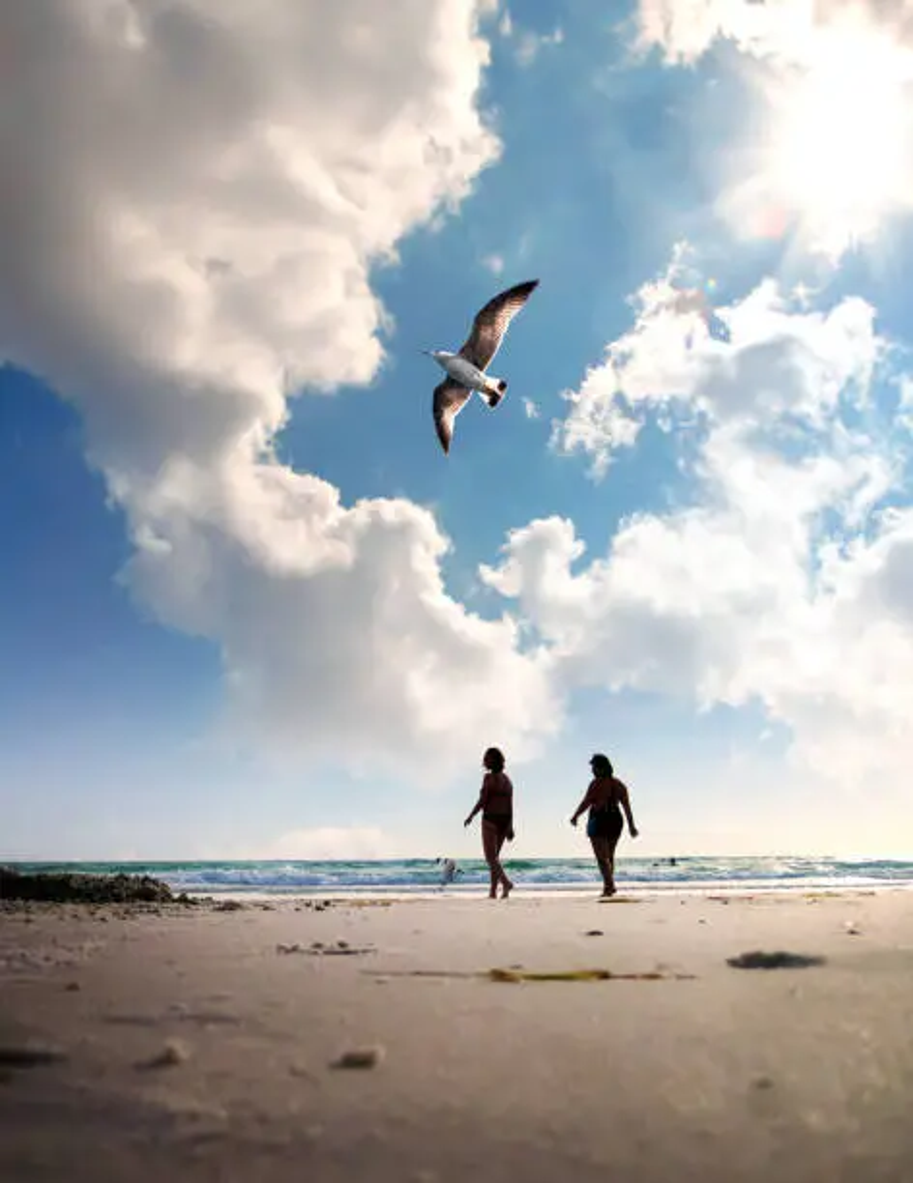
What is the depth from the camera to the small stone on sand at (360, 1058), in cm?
214.3
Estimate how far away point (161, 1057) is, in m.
2.148
